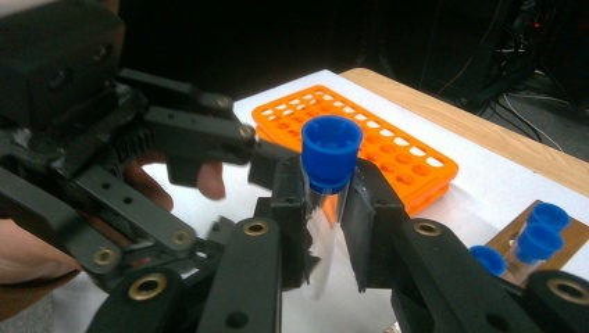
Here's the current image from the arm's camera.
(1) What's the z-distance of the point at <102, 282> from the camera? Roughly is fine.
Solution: 9 centimetres.
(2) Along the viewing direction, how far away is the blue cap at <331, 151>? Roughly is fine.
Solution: 7 centimetres.
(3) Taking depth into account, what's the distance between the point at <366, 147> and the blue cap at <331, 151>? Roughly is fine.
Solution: 28 centimetres.
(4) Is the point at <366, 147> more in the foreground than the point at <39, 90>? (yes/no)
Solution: No.
